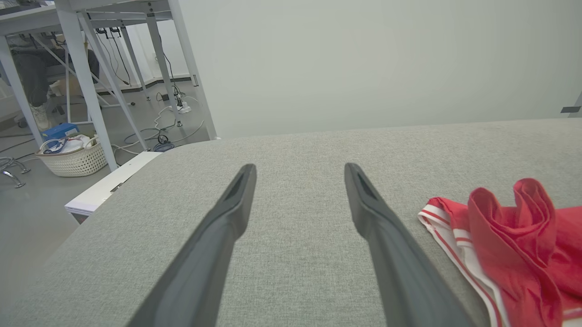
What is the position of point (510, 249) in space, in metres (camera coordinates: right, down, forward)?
(0.161, 0.069, 0.153)

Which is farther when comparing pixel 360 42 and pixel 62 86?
pixel 62 86

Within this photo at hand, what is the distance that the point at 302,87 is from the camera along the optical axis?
2.166ft

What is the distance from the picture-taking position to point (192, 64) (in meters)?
0.65

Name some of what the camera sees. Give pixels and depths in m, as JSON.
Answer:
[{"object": "white basket", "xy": [73, 156], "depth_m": 1.042}, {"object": "garment", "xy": [513, 227], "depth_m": 0.172}]

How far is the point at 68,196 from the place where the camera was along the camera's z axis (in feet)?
3.23

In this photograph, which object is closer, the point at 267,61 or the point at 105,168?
the point at 267,61

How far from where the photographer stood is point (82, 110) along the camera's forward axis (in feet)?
6.44

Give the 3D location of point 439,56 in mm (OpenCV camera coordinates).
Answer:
(404, -271, 589)

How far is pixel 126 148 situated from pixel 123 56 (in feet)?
4.84

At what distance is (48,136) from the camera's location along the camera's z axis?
3.870 ft

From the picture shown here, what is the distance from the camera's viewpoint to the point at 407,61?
0.60 meters

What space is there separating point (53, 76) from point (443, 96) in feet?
9.65

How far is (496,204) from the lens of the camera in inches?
6.88

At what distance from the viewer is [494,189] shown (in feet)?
0.87

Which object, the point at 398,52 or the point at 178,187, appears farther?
the point at 398,52

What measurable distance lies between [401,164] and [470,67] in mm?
505

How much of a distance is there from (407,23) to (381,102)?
21.3cm
